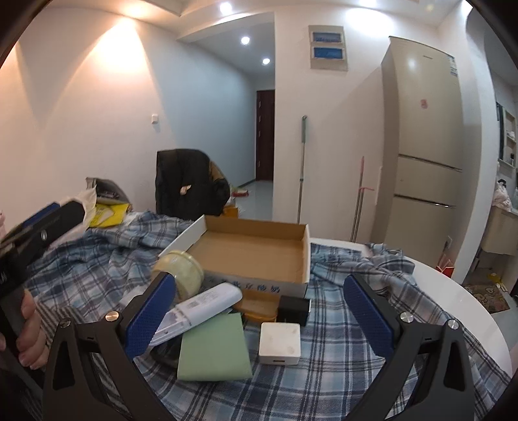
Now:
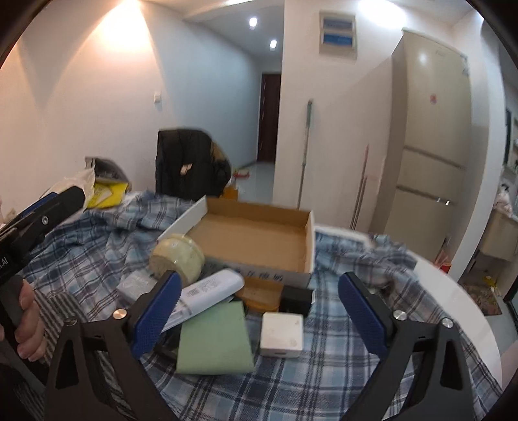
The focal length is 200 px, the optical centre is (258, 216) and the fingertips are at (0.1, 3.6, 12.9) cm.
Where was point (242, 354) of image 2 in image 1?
[241, 362]
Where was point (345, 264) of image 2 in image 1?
[342, 273]
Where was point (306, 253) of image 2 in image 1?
[303, 265]
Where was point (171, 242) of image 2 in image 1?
[171, 257]
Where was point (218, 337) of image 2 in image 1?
[217, 346]
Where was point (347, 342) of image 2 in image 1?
[347, 348]
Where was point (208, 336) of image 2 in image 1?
[207, 345]
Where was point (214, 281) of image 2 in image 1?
[213, 293]
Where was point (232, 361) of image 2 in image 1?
[231, 369]
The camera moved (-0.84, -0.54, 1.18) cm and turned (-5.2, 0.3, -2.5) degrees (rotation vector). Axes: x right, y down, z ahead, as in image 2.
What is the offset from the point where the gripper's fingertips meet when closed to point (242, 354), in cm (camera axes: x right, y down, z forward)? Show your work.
In image 1: (241, 362)
Lens distortion: too large to triangulate
Estimated depth: about 15.2 cm
Right of the camera: about -1.4 cm
Down from the camera: about 12.8 cm
Offset = (right, down, depth) - fingertips = (-1.4, 12.8, 15.2) - (0.1, 3.6, 12.9) = (-1.5, 9.2, 2.3) cm
Would closing now pinch that exact spot? no
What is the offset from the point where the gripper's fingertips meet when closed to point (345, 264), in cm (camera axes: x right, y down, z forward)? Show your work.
In image 1: (342, 273)
Lens distortion: small
Without the rotation = (342, 273) rotated by (5.2, -0.3, 2.5) degrees = (337, 257)
Shift in x = 337 - 345 = -8 px, too small to triangulate
Estimated depth: about 30.9 cm
Right of the camera: about 14.8 cm
Down from the camera: about 8.3 cm
Offset = (right, down, depth) - fingertips = (14.8, 8.3, 30.9) - (0.1, 3.6, 12.9) = (14.7, 4.7, 18.0) cm
Would closing now pinch that exact spot? no
